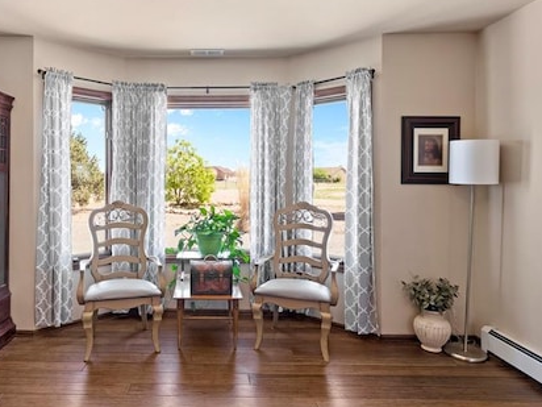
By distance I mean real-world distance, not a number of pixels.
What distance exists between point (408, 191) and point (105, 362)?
110 inches

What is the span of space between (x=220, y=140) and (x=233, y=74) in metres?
0.68

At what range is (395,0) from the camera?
302 centimetres

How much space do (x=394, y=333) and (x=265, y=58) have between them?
282cm

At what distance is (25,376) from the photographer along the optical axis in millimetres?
2837

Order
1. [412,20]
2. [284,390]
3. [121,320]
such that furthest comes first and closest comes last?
[121,320] → [412,20] → [284,390]

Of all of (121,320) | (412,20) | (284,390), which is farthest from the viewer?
(121,320)

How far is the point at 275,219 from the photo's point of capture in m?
3.92

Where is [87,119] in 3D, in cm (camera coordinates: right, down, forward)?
(-182, -83, 402)

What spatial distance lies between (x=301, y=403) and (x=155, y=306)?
4.26ft

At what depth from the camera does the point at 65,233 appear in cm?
371

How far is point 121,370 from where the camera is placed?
3.01 m

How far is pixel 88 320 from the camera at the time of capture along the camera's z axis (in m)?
3.10

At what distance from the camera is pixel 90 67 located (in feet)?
12.8

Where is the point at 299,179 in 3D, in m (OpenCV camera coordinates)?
(0.26, -0.24, 4.23)

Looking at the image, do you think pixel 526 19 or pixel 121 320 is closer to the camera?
pixel 526 19

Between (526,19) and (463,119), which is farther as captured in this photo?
(463,119)

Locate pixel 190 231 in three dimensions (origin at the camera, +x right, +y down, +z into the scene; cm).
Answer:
(-78, 26, 404)

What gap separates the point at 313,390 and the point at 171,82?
120 inches

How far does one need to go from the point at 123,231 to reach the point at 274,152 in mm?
1652

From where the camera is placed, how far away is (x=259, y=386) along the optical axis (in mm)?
2900

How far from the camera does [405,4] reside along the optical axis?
310cm
